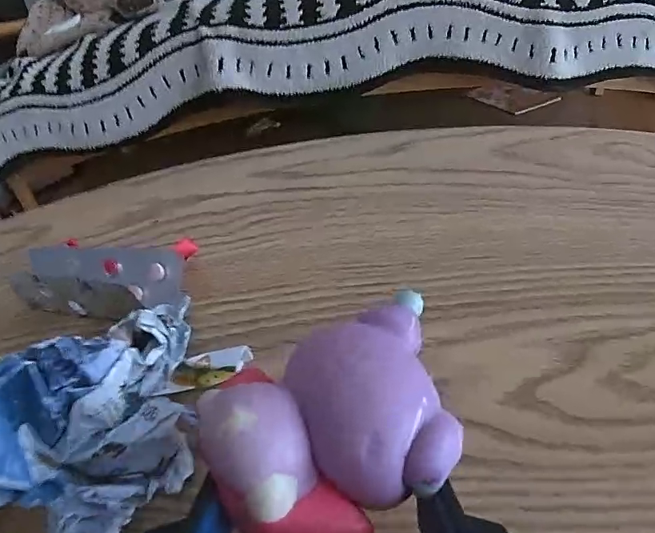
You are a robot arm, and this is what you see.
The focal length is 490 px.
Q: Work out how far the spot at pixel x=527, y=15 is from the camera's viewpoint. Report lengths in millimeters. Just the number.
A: 733
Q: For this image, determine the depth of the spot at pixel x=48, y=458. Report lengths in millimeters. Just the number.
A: 110
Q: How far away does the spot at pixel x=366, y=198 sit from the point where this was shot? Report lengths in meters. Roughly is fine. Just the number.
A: 0.27
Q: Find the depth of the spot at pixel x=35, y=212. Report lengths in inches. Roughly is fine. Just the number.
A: 14
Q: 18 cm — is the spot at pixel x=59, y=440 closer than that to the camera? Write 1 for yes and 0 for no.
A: 1
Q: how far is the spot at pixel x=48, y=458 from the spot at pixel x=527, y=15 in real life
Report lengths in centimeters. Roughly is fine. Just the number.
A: 90
